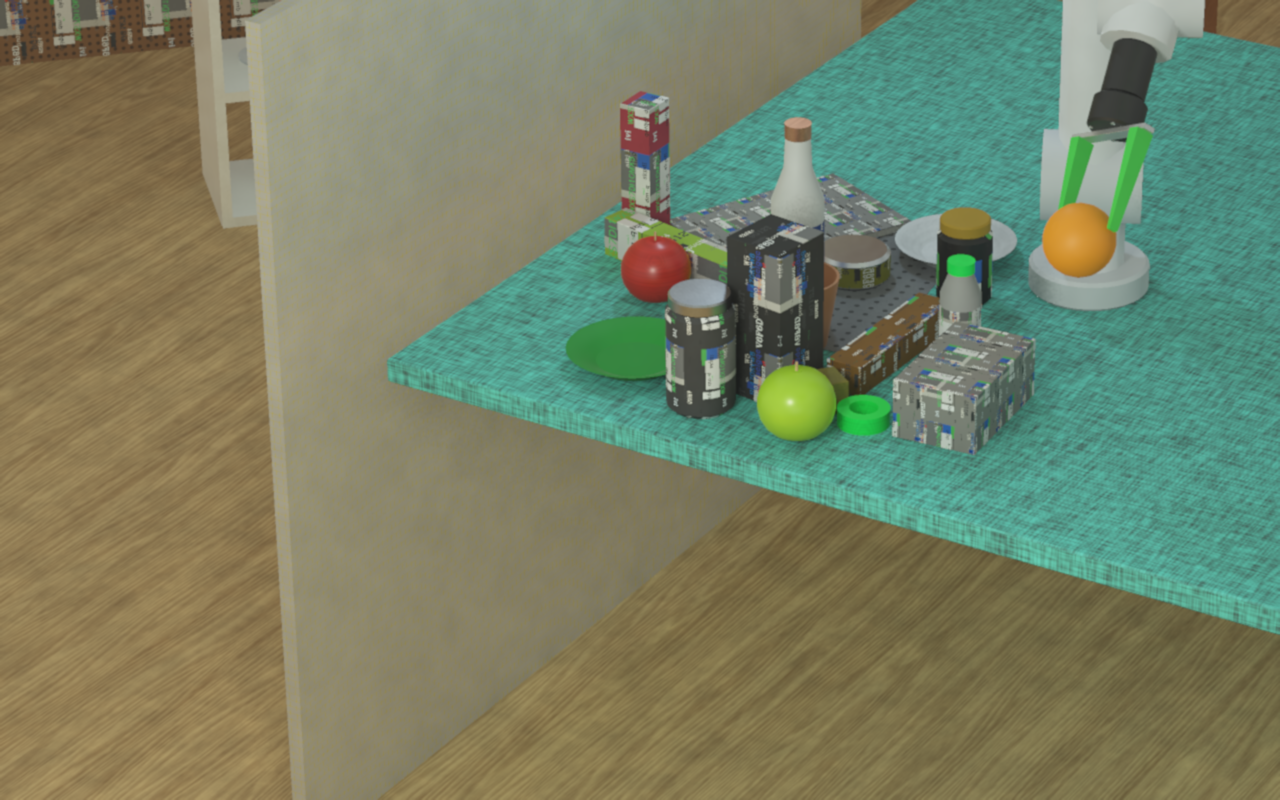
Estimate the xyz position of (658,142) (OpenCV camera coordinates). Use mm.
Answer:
(21, -298, 4942)

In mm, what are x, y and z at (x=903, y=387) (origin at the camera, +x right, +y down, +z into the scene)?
(279, -13, 4536)

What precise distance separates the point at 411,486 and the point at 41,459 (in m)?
1.067

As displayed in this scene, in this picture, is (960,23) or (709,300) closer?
(709,300)

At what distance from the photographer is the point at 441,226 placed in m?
5.053

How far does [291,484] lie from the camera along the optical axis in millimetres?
4908

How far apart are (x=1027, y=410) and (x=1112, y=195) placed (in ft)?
1.004

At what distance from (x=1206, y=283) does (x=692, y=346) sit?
0.679 meters

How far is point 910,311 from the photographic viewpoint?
4752 millimetres

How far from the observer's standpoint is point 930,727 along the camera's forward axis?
5.370 m

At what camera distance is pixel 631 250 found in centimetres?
483.9

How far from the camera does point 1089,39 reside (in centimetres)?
471.0

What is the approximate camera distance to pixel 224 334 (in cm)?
637.8

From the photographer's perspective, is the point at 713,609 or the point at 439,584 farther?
the point at 713,609

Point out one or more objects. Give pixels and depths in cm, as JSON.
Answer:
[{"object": "jar", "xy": [700, 349], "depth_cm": 456.5}, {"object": "box", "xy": [888, 344], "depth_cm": 468.1}]

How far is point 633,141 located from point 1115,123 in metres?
0.654

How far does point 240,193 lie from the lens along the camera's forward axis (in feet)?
22.259
